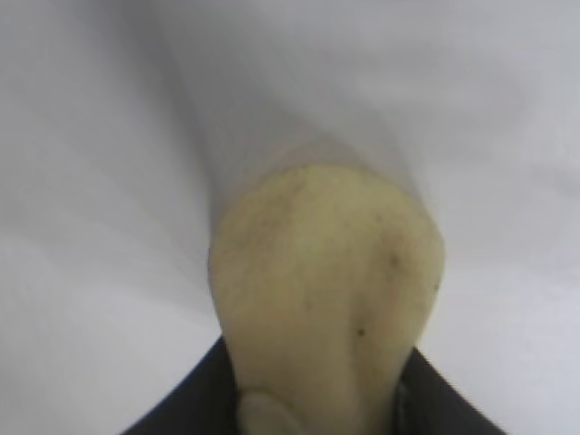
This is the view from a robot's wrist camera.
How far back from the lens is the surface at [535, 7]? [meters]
Close to 0.098 m.
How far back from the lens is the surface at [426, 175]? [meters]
Close to 0.115 m.
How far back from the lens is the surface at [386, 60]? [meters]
Close to 0.107 m.
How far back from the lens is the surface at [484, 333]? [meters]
Close to 0.128 m.
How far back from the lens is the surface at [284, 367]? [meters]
Close to 0.092 m.
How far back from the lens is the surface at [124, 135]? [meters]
Close to 0.124 m.
